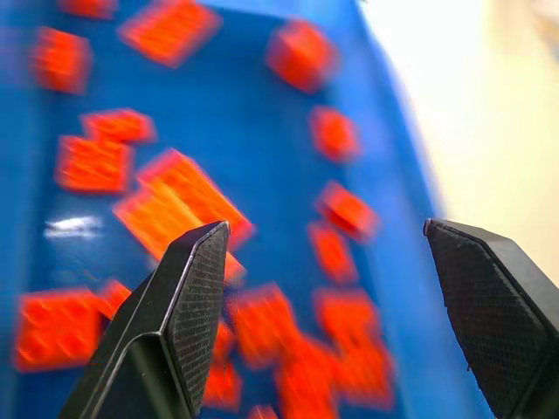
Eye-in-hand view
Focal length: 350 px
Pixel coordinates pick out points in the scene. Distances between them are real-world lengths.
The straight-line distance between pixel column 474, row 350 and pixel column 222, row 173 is 0.153 meters.
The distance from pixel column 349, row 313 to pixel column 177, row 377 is 0.138 meters.
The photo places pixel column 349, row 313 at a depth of 0.185 meters.
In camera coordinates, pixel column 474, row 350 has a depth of 0.076 meters.
